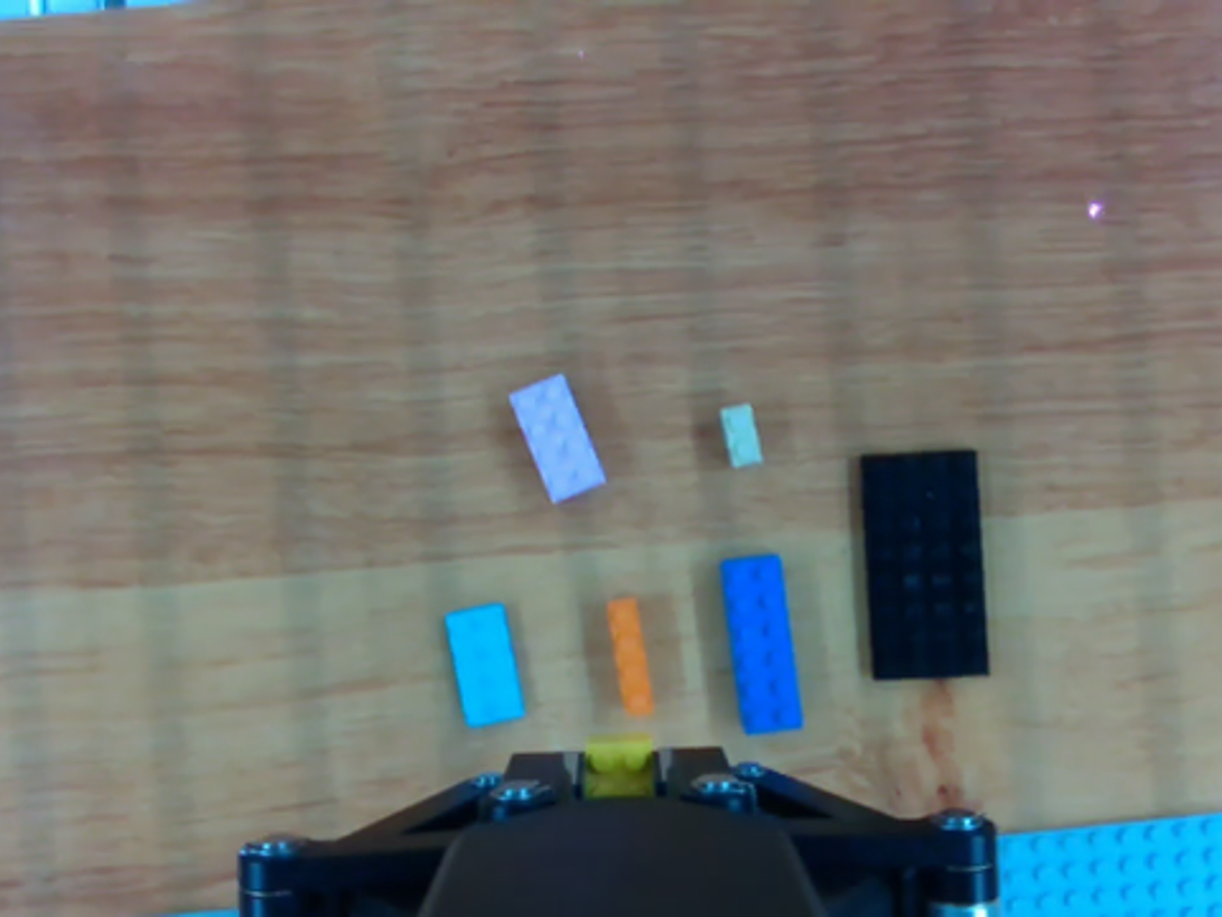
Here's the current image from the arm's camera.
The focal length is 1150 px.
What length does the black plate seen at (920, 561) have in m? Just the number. 0.063
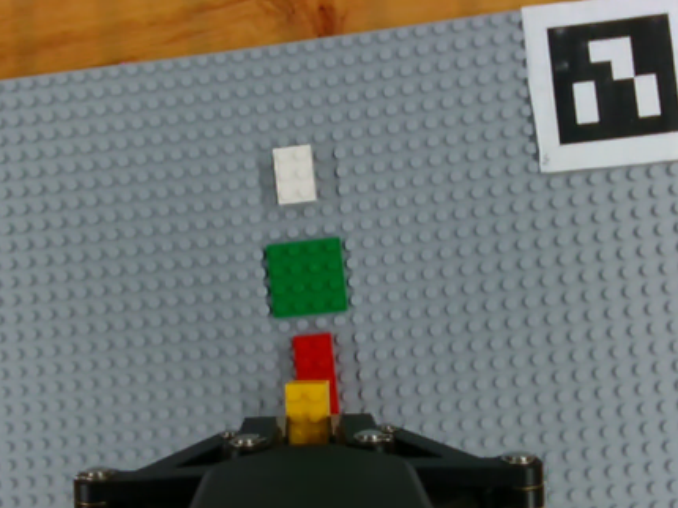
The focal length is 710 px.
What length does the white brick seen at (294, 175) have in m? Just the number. 0.024
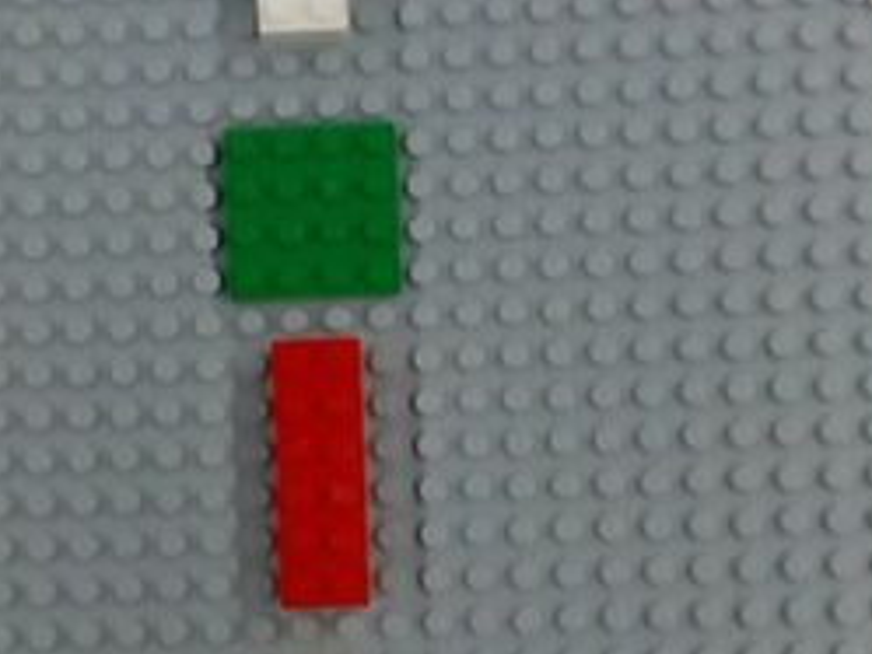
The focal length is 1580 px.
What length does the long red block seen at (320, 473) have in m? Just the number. 0.047
